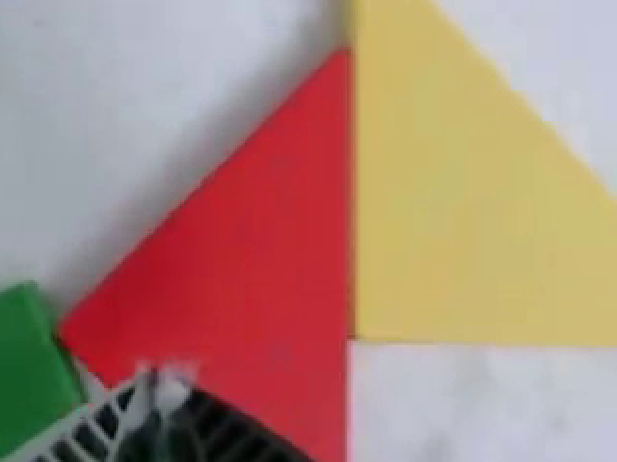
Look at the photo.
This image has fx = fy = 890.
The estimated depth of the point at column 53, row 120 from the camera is 139 mm.
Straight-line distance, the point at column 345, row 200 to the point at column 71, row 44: 50 mm.
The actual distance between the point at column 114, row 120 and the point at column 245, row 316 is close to 38 mm.
